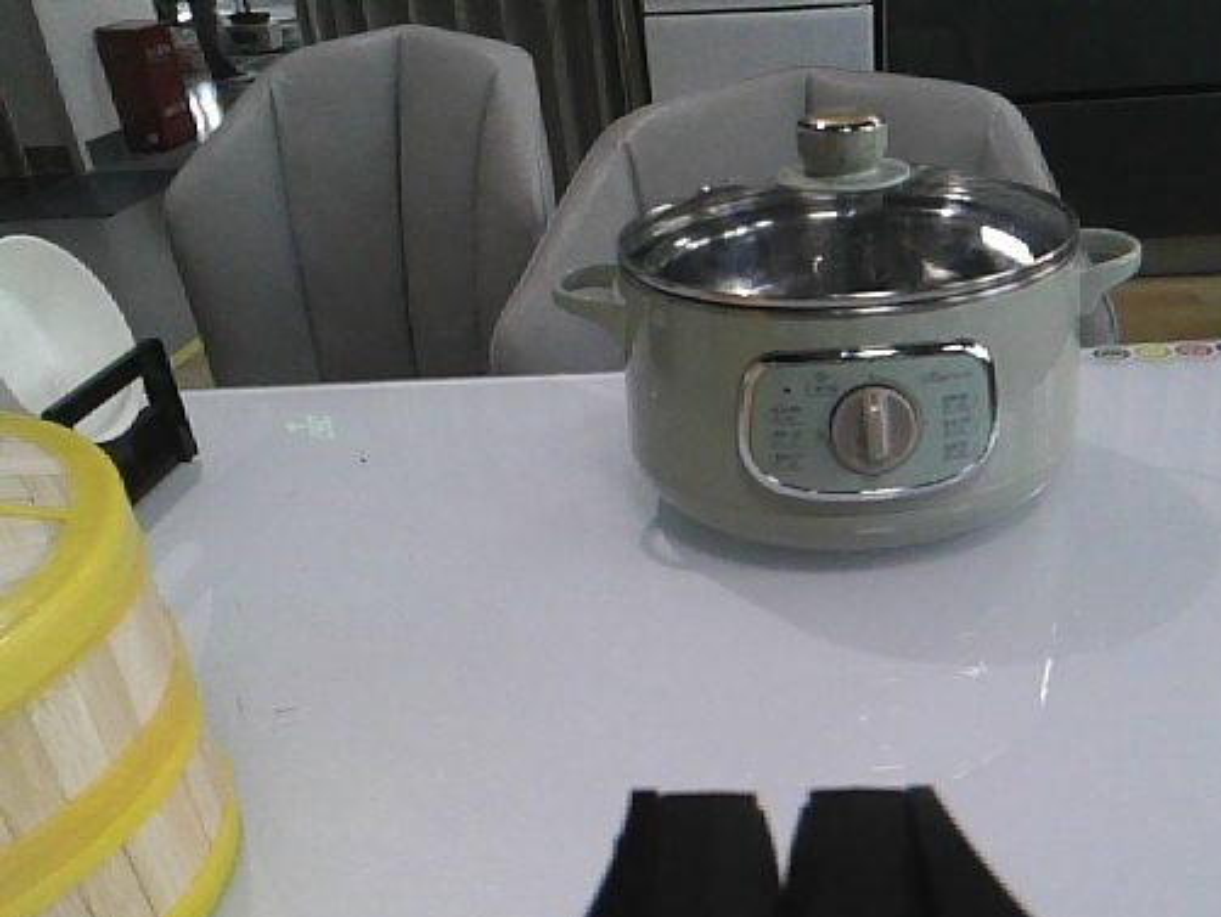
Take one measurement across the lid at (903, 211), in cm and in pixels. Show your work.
Physical size ≈ 22.0 cm
Edges: (660, 211), (1068, 211)
Apparent size = 1068 − 660 = 408 px
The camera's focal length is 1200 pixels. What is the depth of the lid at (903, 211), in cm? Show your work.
Depth = focal length × physical size / apparent size = 1200 × 22.0 / 408 = 64.7 cm
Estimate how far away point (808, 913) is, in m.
0.097
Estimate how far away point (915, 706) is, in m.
0.503
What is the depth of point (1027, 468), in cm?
59.7
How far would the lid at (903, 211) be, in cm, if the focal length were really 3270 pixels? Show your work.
Depth = focal length × physical size / apparent size = 3270 × 22.0 / 408 = 176.3 cm
